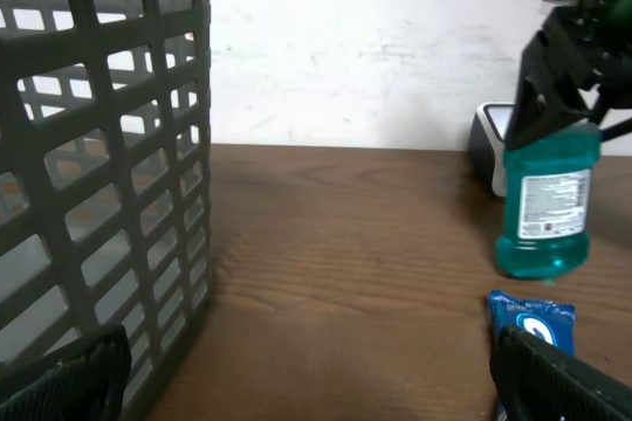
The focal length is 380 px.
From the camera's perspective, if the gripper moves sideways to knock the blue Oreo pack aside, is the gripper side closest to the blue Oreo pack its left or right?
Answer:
right
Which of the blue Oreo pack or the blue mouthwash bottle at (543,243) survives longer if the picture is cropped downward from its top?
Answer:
the blue Oreo pack
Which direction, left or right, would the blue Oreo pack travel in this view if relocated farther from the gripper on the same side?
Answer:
right
